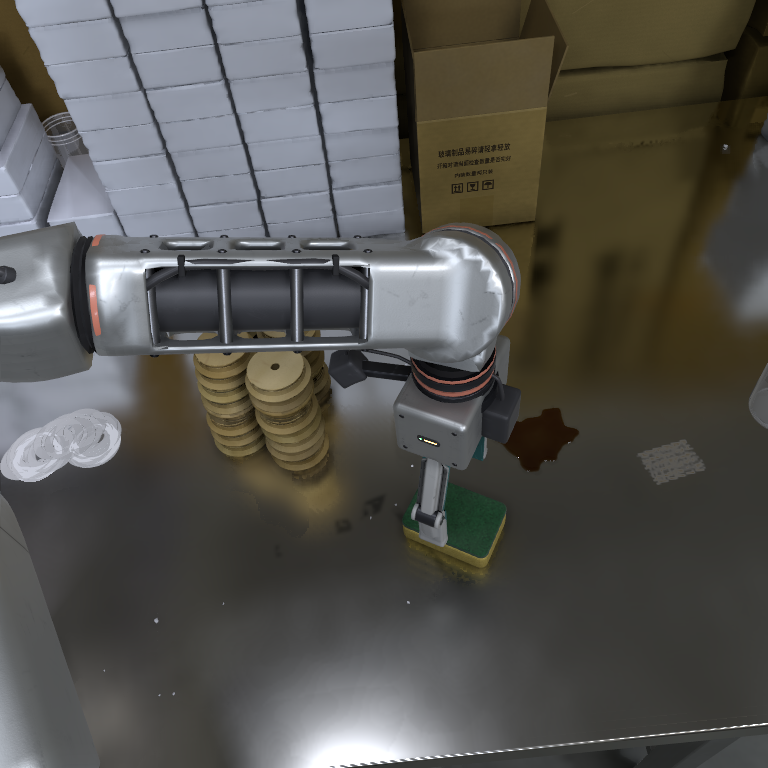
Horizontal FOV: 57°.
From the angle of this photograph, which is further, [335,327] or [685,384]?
[685,384]

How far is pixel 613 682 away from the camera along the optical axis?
64.6 cm

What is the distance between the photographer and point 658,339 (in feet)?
2.911

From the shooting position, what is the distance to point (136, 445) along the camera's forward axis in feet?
2.804

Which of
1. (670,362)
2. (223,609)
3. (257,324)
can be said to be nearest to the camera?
(257,324)

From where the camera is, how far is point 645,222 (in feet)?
3.353

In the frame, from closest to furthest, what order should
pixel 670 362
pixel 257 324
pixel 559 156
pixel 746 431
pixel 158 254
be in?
pixel 158 254
pixel 257 324
pixel 746 431
pixel 670 362
pixel 559 156

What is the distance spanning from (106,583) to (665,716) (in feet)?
1.852

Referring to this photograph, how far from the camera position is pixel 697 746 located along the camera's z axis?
904 millimetres

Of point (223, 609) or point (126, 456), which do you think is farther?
point (126, 456)

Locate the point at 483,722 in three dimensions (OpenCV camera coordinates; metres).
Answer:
(0.090, 0.305, 0.634)

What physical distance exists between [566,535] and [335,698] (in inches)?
11.17

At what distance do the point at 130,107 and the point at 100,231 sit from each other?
0.217 metres

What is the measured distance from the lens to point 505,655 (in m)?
0.668

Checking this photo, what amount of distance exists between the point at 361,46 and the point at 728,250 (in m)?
0.565

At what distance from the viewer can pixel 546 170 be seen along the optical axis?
1.116 m

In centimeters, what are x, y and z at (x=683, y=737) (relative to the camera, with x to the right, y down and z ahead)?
(26.6, 31.4, 62.5)

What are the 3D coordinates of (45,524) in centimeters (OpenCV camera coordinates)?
(-38.4, 15.9, 79.8)

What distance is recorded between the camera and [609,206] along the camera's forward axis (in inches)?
41.35

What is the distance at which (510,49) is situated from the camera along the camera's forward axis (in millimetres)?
832

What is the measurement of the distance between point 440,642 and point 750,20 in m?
1.104

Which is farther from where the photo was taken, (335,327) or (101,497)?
(101,497)

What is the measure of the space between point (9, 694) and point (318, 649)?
1.421 ft
